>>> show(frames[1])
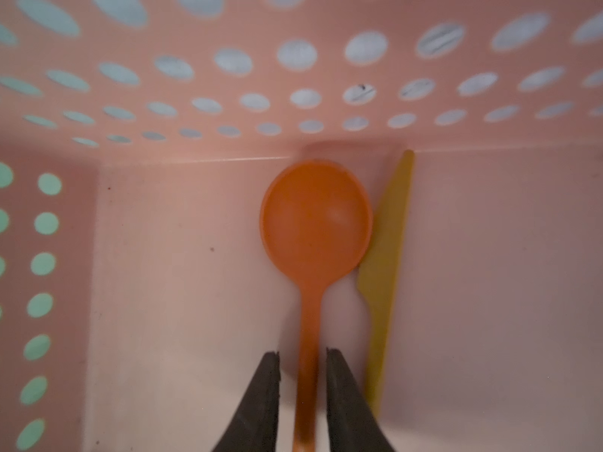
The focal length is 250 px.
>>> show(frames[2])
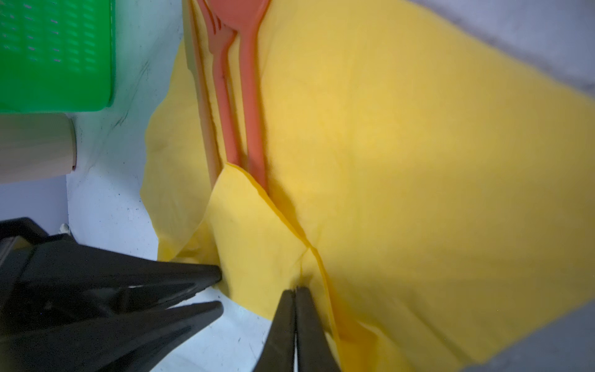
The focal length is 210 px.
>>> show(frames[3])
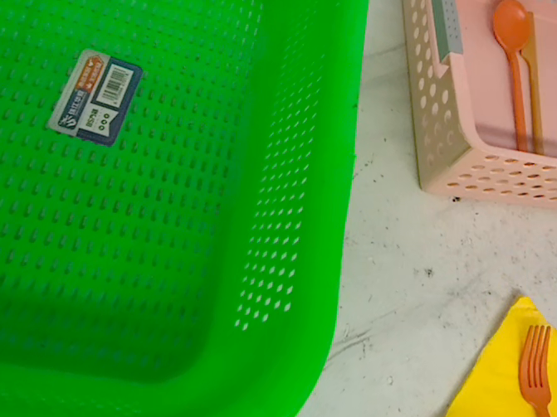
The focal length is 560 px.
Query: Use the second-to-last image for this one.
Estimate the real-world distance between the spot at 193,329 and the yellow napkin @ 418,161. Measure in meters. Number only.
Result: 0.130
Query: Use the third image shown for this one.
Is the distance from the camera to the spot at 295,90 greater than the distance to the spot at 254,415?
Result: Yes.
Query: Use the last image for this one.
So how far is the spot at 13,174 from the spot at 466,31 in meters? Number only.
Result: 0.347
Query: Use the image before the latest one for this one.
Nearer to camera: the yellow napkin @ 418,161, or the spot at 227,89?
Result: yellow napkin @ 418,161
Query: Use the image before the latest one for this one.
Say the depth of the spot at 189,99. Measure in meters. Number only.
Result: 0.133
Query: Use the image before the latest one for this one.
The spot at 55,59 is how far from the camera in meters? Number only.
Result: 0.187
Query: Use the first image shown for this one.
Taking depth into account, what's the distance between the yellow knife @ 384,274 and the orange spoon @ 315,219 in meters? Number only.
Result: 0.032
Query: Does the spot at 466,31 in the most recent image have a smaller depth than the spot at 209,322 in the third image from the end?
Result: No.
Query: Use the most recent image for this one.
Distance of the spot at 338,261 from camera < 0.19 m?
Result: No.
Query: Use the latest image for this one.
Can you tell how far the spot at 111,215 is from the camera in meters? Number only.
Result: 0.332
